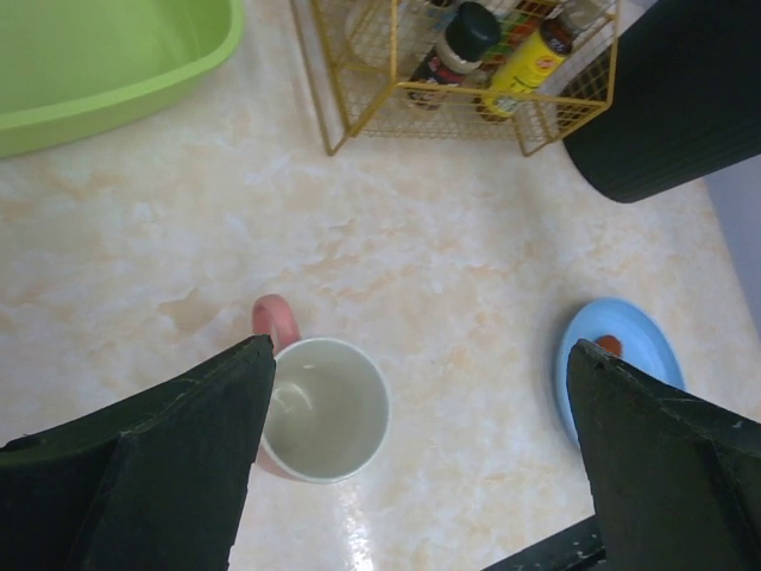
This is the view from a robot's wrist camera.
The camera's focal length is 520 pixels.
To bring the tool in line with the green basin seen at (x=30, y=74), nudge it left.
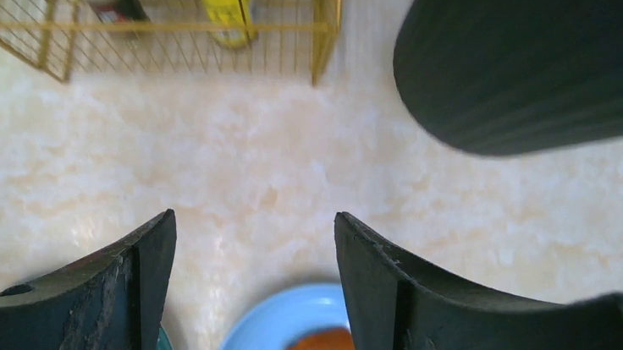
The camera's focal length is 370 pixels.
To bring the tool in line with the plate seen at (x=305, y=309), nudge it right.
